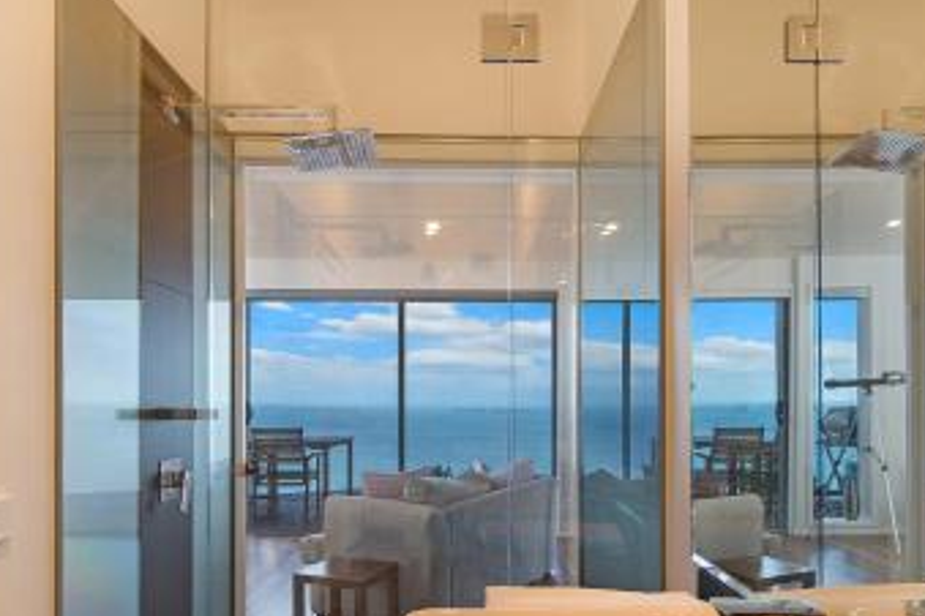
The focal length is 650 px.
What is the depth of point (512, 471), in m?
2.764
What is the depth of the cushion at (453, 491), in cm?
283.6
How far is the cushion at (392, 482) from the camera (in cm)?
282.4
